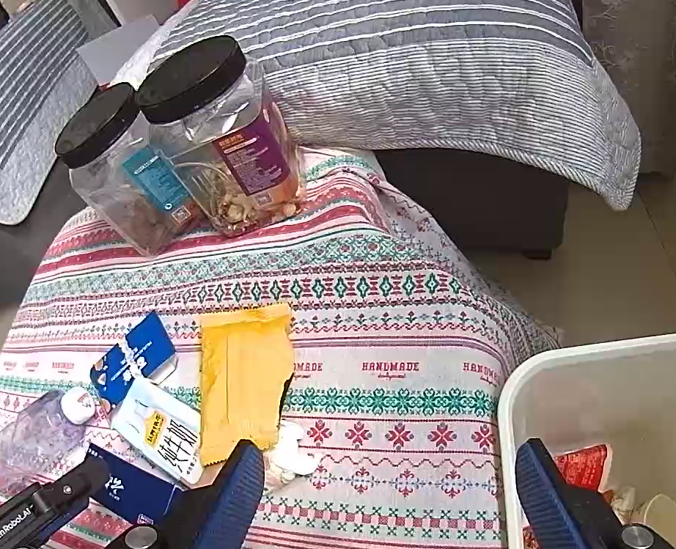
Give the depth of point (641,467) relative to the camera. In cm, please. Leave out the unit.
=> 36.9
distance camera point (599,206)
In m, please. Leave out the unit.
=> 0.622
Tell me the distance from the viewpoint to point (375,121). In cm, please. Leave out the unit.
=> 40.9
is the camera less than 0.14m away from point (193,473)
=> no
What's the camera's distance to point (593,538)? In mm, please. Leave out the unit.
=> 66
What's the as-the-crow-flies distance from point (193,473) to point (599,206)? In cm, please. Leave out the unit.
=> 66.3
